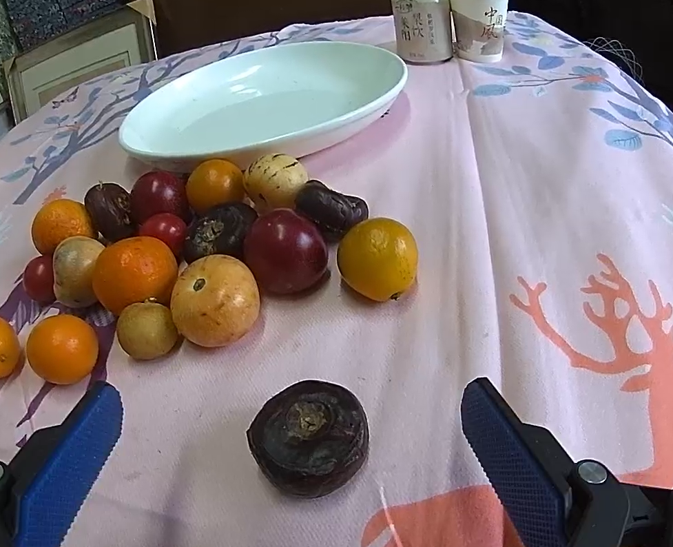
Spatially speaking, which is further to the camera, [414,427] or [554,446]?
[414,427]

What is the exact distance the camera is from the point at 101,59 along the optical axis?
1068 millimetres

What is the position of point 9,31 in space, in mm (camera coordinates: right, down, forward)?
(-1238, -945, 1067)

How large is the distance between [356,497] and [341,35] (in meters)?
0.57

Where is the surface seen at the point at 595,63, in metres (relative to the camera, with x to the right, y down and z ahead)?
(0.289, -0.223, 0.357)

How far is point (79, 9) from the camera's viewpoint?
41.95 inches

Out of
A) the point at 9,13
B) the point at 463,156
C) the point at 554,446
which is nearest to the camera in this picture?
the point at 554,446

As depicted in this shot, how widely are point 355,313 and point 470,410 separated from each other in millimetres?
93

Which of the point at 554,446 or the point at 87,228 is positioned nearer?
the point at 554,446

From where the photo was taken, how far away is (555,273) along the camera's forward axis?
189mm

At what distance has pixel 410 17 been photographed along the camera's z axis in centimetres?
38.8

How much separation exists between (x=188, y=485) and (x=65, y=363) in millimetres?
85

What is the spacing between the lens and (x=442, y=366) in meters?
0.17

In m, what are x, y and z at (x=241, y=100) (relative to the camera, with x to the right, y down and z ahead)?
(-0.093, -0.174, 0.394)

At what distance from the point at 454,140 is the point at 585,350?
0.611 ft

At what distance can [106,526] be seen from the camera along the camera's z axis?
127 mm

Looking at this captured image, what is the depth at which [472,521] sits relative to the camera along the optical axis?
11.9 cm

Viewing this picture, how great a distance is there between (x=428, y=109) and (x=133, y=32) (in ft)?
3.74

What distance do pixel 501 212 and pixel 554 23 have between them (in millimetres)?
1080

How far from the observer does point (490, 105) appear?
1.052 feet

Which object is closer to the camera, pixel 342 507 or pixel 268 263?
pixel 342 507

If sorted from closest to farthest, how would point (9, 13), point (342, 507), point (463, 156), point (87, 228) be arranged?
point (342, 507) → point (87, 228) → point (463, 156) → point (9, 13)

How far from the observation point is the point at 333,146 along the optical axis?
12.08 inches
